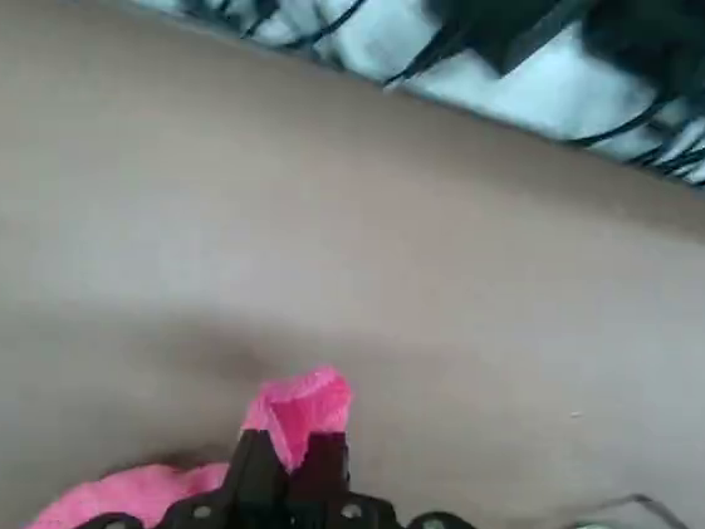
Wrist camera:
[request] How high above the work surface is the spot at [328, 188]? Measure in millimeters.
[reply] 0 mm
